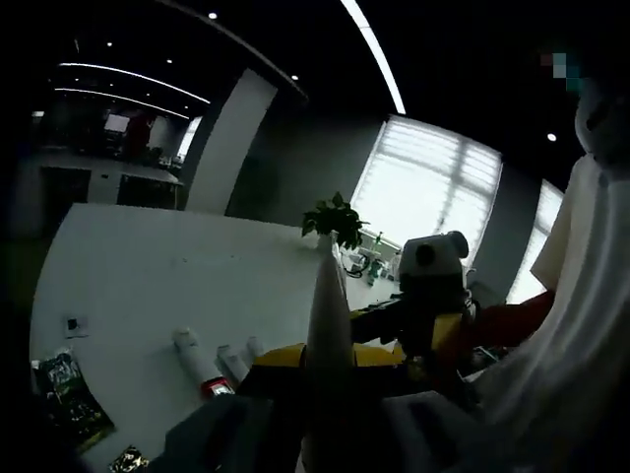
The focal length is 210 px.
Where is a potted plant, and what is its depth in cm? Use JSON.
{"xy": [333, 216], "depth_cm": 118.9}
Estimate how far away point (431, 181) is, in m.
2.254
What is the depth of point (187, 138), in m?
4.055
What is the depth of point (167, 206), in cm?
290.7
